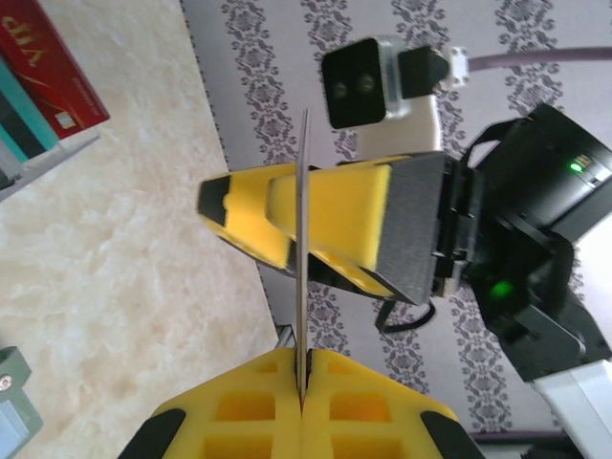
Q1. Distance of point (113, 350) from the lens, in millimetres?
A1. 340 millimetres

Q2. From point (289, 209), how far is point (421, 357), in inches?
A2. 25.8 inches

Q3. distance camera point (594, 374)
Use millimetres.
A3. 247 millimetres

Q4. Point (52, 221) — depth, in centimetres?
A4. 30.6 centimetres

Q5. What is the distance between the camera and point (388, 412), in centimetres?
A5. 6.6 centimetres

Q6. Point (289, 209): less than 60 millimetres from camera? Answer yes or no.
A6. No

